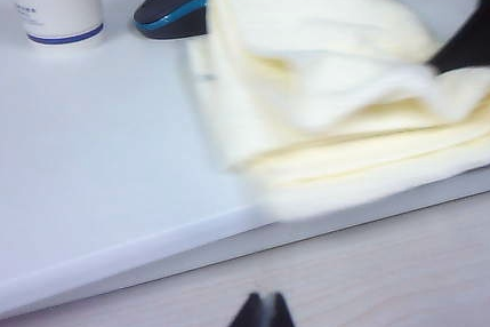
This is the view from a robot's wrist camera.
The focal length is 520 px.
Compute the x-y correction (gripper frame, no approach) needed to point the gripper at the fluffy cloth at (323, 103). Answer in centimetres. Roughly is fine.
1 to the right, 7 down
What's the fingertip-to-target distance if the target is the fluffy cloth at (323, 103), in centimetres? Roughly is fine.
20
